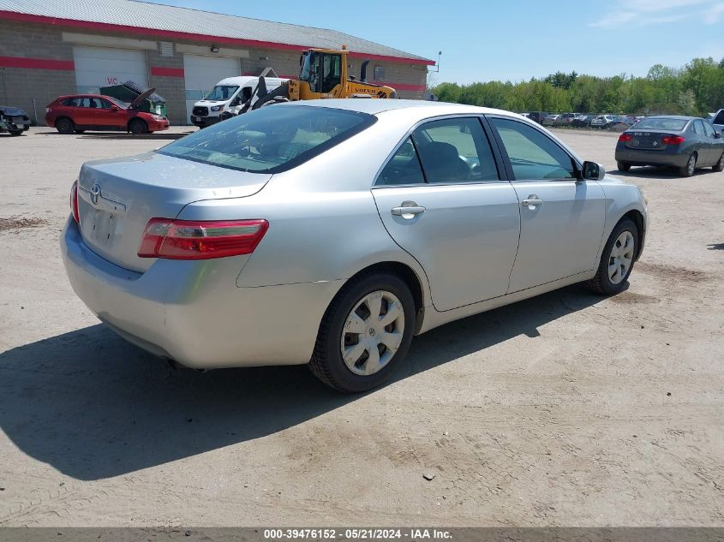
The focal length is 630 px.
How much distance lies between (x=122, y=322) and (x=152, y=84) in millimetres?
34848

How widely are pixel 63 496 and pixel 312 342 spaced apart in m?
1.35

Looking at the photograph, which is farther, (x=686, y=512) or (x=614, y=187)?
(x=614, y=187)

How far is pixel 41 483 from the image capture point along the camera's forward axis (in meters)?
2.81

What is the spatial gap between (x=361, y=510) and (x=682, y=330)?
138 inches

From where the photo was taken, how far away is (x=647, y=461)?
322cm

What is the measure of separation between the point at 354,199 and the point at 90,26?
33.0m

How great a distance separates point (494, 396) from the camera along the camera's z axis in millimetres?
3824

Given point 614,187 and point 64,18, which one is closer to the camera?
point 614,187

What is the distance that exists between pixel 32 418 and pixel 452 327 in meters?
2.98

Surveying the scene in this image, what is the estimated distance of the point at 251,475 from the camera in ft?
9.66

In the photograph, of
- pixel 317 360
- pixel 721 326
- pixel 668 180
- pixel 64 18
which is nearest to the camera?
pixel 317 360

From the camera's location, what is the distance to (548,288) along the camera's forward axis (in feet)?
16.2

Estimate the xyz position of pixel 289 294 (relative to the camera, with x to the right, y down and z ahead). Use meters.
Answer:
(-0.37, 0.12, 3.18)

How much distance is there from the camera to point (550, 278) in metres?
4.85

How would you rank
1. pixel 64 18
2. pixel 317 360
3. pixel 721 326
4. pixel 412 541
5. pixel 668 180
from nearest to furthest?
pixel 412 541
pixel 317 360
pixel 721 326
pixel 668 180
pixel 64 18

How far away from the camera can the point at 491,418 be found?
358 cm

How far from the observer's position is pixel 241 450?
315 cm

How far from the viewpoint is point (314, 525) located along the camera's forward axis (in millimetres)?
2631

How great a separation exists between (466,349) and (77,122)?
25.2m

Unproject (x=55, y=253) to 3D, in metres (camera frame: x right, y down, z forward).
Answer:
(-3.11, -0.17, 6.35)

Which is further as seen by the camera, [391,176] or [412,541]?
[391,176]

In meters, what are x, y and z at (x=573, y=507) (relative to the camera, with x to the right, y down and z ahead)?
(0.96, 1.07, 2.83)
